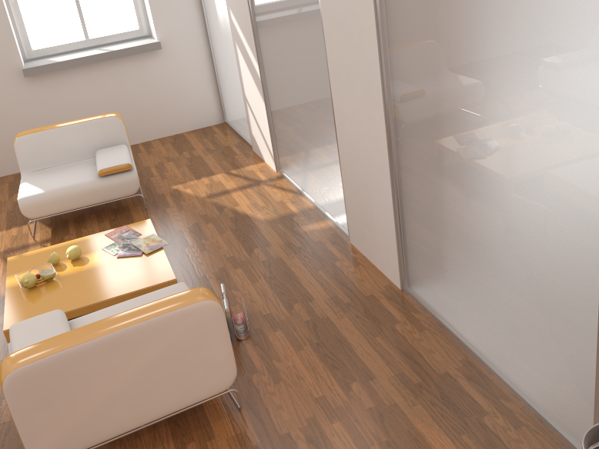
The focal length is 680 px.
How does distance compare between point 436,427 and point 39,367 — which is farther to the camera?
point 436,427

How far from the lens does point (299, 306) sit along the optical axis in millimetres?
3935

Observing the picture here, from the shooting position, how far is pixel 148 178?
243 inches

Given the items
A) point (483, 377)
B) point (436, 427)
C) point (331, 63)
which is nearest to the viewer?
point (436, 427)

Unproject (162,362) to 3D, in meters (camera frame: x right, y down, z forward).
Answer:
(-0.57, 0.58, 2.89)

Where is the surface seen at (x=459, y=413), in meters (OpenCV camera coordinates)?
(0.69, 0.82, 2.99)

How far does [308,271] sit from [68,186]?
7.12 feet

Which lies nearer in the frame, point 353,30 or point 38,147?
point 353,30

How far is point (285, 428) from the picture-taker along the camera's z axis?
3063 millimetres

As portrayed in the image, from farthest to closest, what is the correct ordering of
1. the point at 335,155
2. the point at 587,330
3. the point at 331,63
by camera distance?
the point at 335,155 > the point at 331,63 > the point at 587,330

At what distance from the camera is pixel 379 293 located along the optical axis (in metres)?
3.94

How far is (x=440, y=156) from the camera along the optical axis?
308cm

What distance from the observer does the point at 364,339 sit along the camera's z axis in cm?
357

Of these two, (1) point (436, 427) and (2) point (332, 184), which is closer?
(1) point (436, 427)

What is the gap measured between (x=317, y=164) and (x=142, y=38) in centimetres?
331

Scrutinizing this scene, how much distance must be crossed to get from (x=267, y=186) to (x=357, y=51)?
222 cm

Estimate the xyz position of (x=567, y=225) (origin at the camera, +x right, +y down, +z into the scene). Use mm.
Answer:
(928, 4, 2365)

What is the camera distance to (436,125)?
3.03 meters

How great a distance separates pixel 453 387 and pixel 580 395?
2.21 ft

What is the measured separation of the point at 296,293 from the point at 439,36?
1.84 meters

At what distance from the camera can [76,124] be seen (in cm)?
573

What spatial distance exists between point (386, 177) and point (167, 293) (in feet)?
4.31

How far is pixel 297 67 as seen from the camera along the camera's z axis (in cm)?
462
